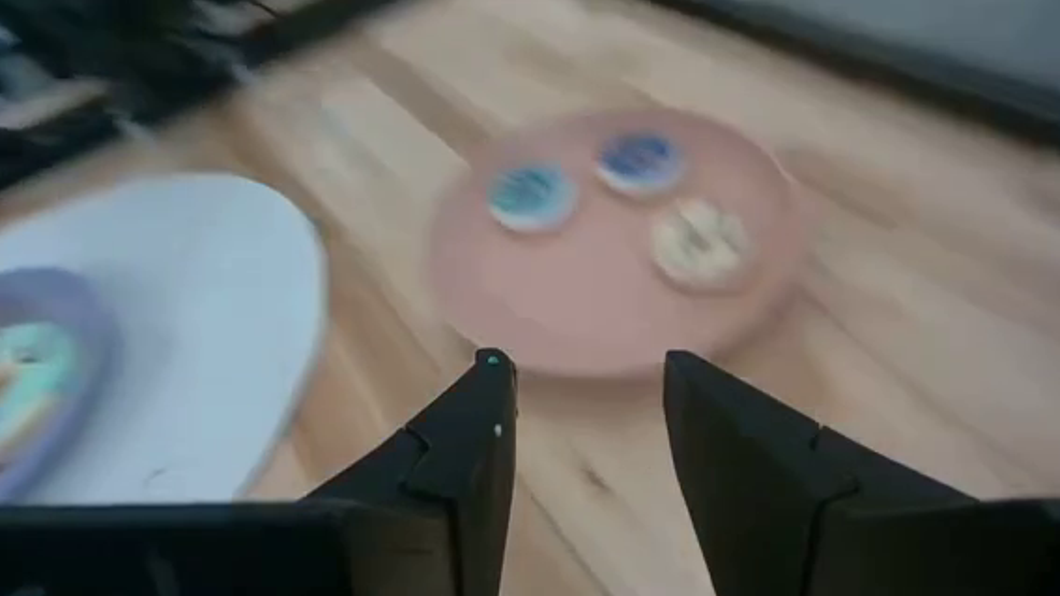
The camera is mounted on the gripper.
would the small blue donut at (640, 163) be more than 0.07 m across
nope
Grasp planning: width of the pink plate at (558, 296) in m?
0.187 m
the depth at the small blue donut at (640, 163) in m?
0.347 m
